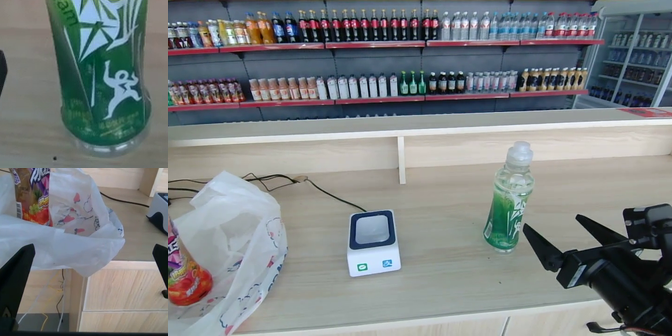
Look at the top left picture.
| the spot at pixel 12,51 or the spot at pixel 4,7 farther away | The spot at pixel 4,7 |
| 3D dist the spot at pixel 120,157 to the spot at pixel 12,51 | 18.5 cm |
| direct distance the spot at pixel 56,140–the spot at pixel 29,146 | 2.1 cm |
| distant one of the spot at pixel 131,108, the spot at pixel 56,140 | The spot at pixel 56,140 |
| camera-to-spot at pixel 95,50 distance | 18.7 cm |
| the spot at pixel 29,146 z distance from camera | 26.9 cm |
